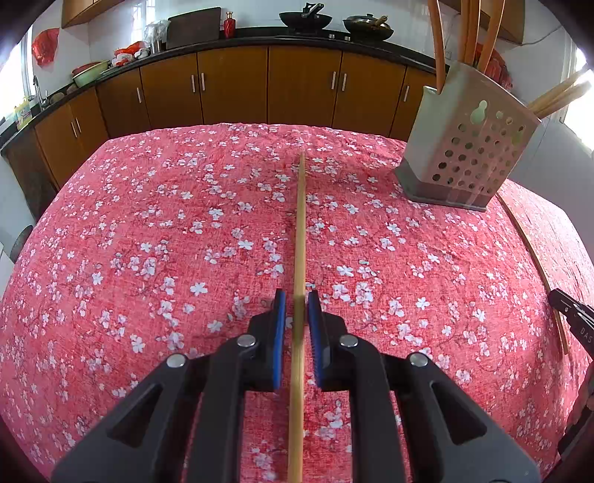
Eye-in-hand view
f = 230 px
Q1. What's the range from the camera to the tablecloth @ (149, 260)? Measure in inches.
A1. 5.5

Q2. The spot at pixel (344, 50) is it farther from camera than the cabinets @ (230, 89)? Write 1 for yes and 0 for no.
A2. 0

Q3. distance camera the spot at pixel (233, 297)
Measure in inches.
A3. 5.2

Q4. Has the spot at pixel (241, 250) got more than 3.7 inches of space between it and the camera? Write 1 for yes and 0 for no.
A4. 1

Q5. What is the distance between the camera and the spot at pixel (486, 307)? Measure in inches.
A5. 5.2

